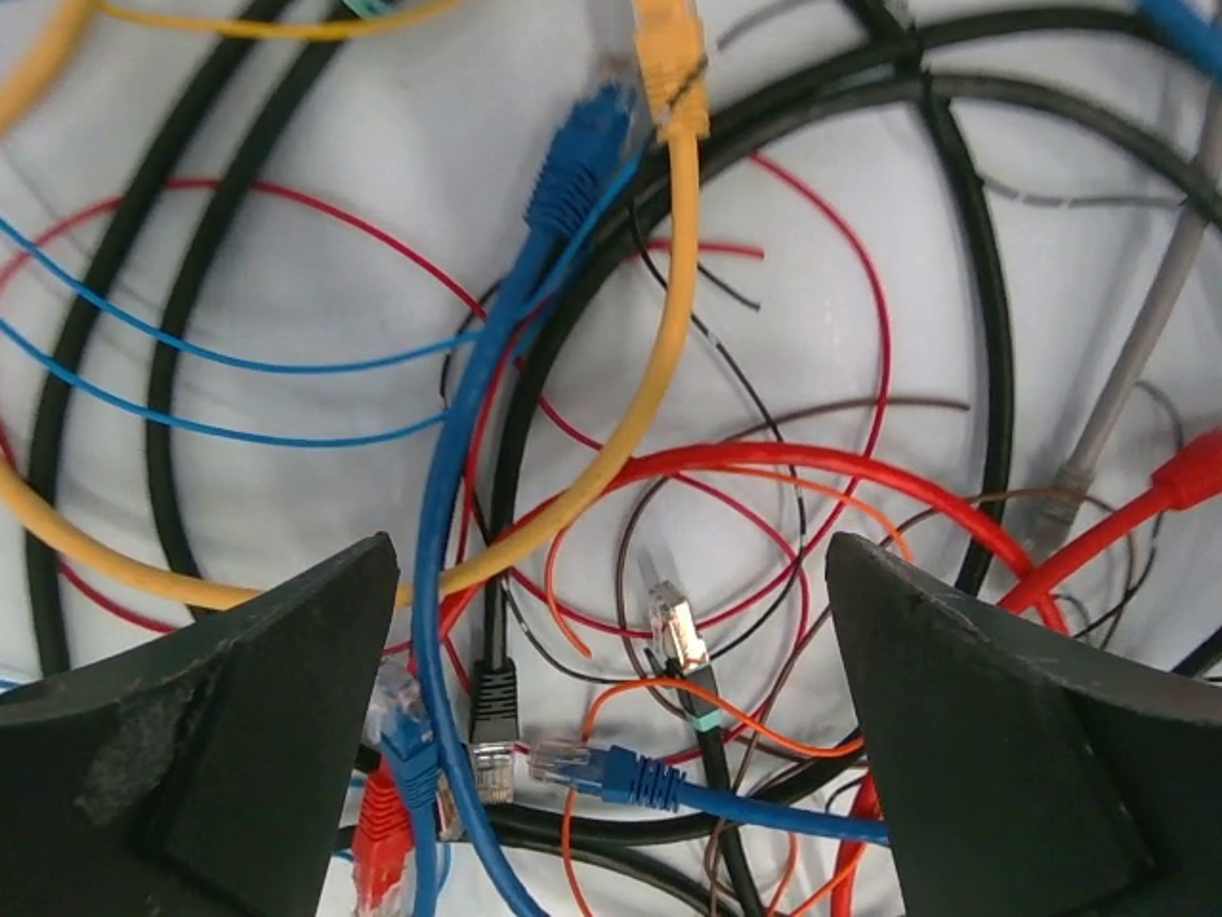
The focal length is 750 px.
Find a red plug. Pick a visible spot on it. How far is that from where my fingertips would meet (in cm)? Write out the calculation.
Where the fingertips would meet: pixel (608, 553), depth ≈ 14.9 cm
Red plug: pixel (384, 841), depth ≈ 18.8 cm
Ahead = object depth − fingertip depth = 18.8 − 14.9 = 3.9 cm
Right of the fingertips ≈ -5.7 cm
Down from the fingertips ≈ 7.8 cm
Distance = √(ahead² + right² + down²) = √(3.9² + (-5.7)² + 7.8²) = 10.4 cm
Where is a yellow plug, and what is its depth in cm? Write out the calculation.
Location: (669, 104)
Opposite edges: (642, 71), (703, 66)
Size in the image = √((703 − 642)² + (71 − 66)²) = 61 px
Real size ≈ 1.2 cm
Distance = focal length × real size ÷ size in the image = 750 × 1.2 ÷ 61 = 14.8 cm
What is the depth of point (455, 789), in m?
0.186
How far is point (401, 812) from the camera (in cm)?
18.8
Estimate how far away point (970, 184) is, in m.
0.173
